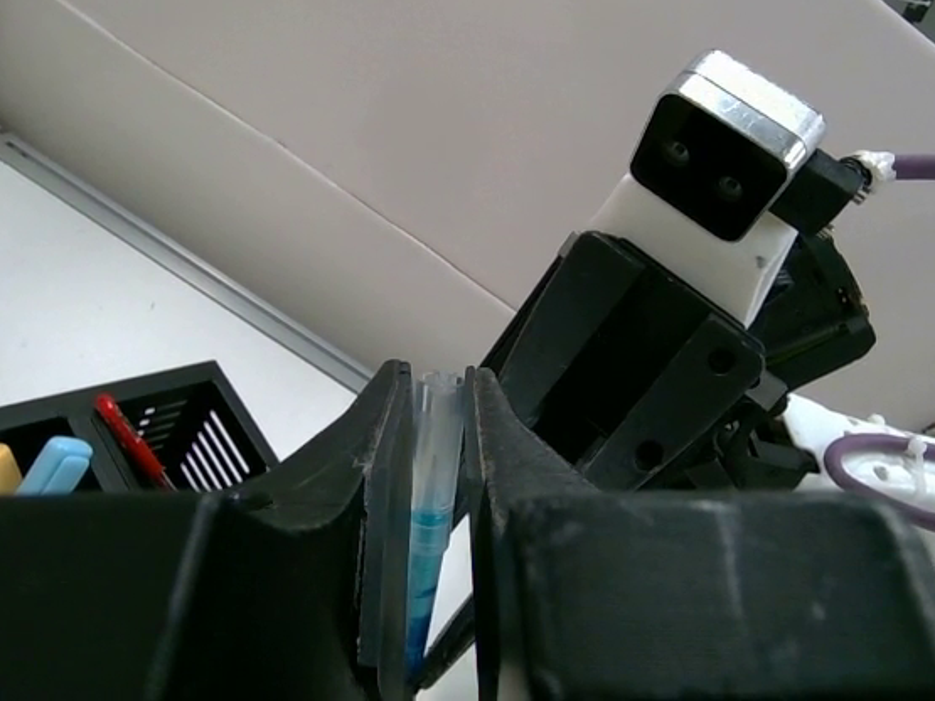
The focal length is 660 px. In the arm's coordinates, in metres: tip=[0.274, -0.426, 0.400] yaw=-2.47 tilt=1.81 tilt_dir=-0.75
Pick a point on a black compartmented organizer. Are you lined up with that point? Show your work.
Black compartmented organizer: at (179, 413)
Going straight down, the gripper lands at: (442, 380)
Offset right in the picture ≈ -0.047 m
Offset up in the picture ≈ 0.206 m (as if seen from straight overhead; perspective puts the point's pixel below the landing spot)
Picture right, in the arm's axes = (cos(yaw), sin(yaw)) = (cos(-2.47), sin(-2.47)) = (-0.783, -0.622)
Picture up, in the arm's axes = (-sin(yaw), cos(yaw)) = (0.622, -0.783)
Move = offset right × picture right + offset up × picture up = -0.047 × (-0.783, -0.622) + 0.206 × (0.622, -0.783) = (0.165, -0.132) m
Goal = tip + move = (0.274, -0.426) + (0.165, -0.132) = (0.439, -0.558) m
Length of the move = √(0.165² + (-0.132)²) = 0.211 m
Lined up (within 0.02 m)? 0.211 ≥ 0.02, so no
